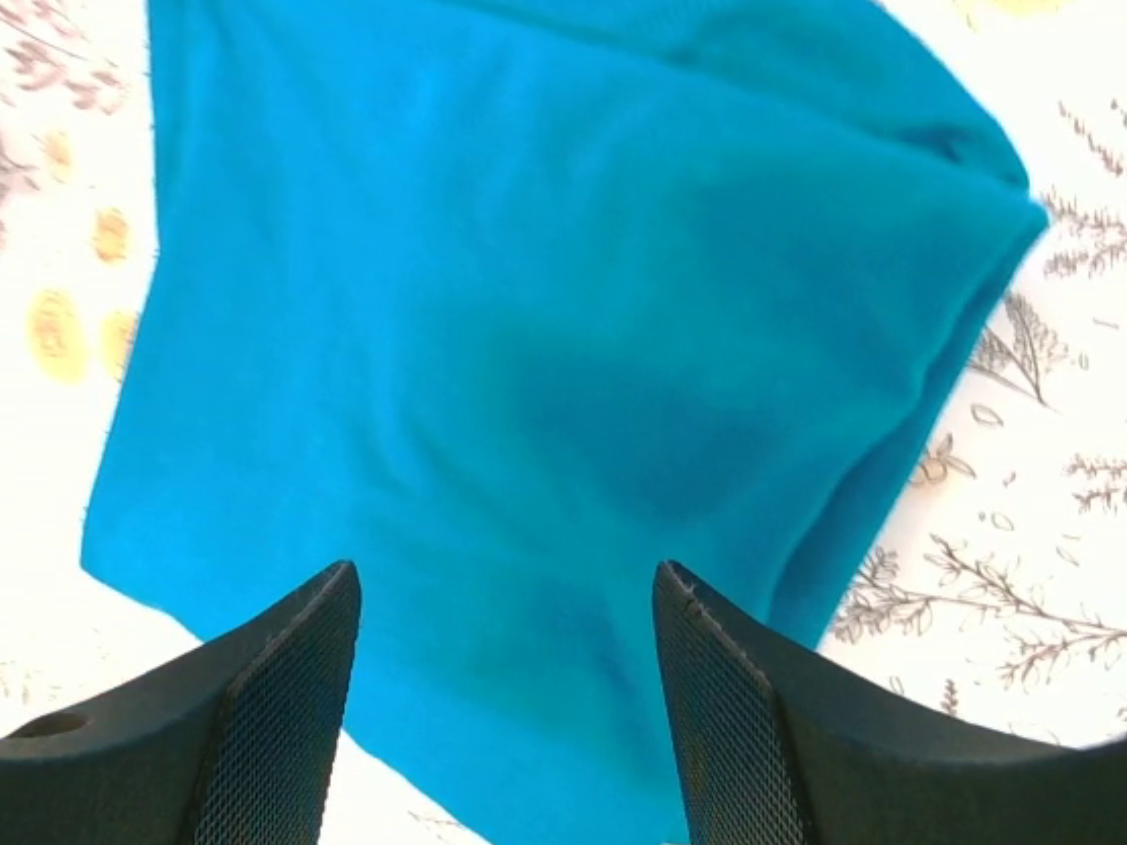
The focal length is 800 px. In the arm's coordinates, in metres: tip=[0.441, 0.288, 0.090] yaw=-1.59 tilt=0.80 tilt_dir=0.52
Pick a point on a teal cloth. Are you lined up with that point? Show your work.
Teal cloth: pixel (562, 284)
Spot straight below the gripper: (610, 511)
Offset right in the picture ≈ -0.012 m
Offset up in the picture ≈ 0.055 m
Picture right, in the arm's axes = (cos(yaw), sin(yaw)) = (cos(-1.59), sin(-1.59)) = (-0.019, -1.000)
Picture up, in the arm's axes = (-sin(yaw), cos(yaw)) = (1.000, -0.019)
Move = offset right × picture right + offset up × picture up = -0.012 × (-0.019, -1.000) + 0.055 × (1.000, -0.019) = (0.055, 0.011) m
Goal = tip + move = (0.441, 0.288) + (0.055, 0.011) = (0.496, 0.299) m
Distance to move = √(0.055² + 0.011²) = 0.056 m
Lined up (within 0.02 m)? 0.056 ≥ 0.02, so no
